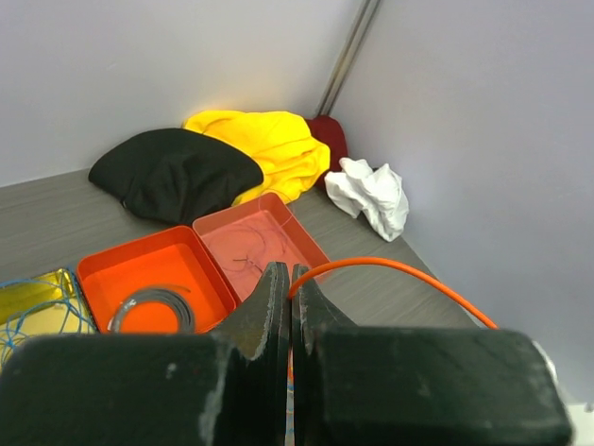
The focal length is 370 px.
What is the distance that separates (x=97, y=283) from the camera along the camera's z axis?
0.581 meters

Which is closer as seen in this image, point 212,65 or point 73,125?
point 73,125

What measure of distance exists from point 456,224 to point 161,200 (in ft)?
1.955

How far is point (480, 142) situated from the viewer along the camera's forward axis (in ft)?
2.294

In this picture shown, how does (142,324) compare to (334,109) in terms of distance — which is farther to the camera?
(334,109)

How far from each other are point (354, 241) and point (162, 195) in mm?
401

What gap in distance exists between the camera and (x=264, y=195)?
2.361ft

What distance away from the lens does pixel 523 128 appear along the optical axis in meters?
0.636

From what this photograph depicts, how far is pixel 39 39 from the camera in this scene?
1.630ft

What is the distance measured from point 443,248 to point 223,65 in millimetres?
605

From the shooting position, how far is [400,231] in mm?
831

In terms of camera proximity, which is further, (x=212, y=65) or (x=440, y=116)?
(x=440, y=116)

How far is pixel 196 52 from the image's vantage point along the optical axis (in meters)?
0.651

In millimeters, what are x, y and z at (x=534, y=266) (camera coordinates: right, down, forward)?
(447, 83, 691)

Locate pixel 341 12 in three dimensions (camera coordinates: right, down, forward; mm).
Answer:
(92, -438, 770)

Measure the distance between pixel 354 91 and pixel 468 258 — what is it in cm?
46.8

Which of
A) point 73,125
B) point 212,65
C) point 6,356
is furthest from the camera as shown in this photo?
point 212,65

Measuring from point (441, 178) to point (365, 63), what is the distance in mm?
314

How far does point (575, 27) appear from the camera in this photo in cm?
54.2

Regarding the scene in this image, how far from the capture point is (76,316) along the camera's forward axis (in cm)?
54.2

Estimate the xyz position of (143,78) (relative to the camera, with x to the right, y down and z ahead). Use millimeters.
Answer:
(-262, -245, 629)

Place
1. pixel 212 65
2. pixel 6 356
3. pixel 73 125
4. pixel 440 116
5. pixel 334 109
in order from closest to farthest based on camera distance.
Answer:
pixel 6 356 < pixel 73 125 < pixel 212 65 < pixel 440 116 < pixel 334 109

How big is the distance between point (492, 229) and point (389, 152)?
0.930 feet
